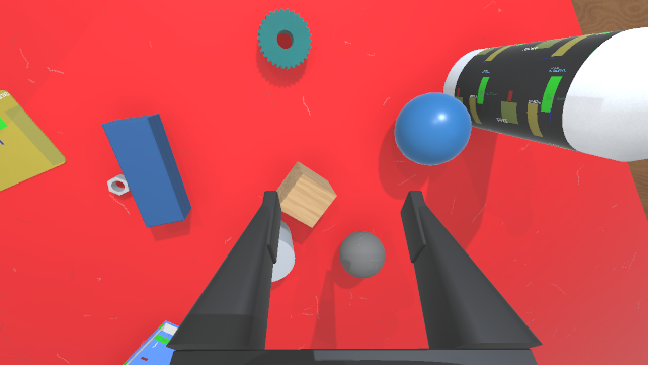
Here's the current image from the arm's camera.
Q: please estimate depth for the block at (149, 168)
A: 186 millimeters
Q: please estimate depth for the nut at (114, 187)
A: 205 millimeters
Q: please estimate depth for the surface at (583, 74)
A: 133 millimeters
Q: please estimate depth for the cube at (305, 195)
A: 207 millimeters
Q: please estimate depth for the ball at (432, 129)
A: 188 millimeters
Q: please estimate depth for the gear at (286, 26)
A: 181 millimeters
